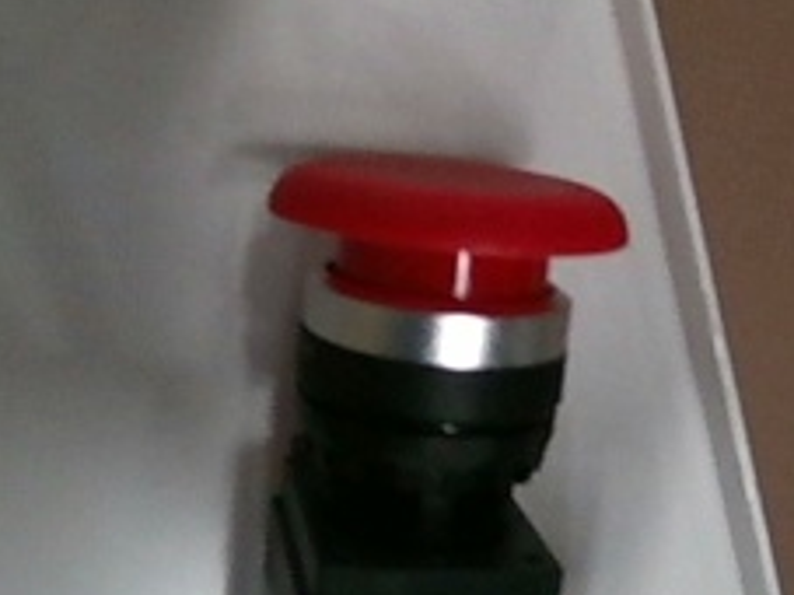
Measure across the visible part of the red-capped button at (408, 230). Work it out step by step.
Actual size ≈ 3.5 cm
Edge pixels: (286, 218), (613, 251)
Apparent size = √((613 - 286)² + (251 - 218)²) = 329 px
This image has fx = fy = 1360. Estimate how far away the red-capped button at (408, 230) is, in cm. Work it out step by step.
Depth = focal length · actual size / apparent size = 1360 · 3.5 / 329 = 14.5 cm
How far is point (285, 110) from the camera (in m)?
0.17
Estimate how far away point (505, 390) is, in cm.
14.2
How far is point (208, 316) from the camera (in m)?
0.17
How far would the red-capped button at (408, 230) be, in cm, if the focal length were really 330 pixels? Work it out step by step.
Depth = focal length · actual size / apparent size = 330 · 3.5 / 329 = 3.5 cm
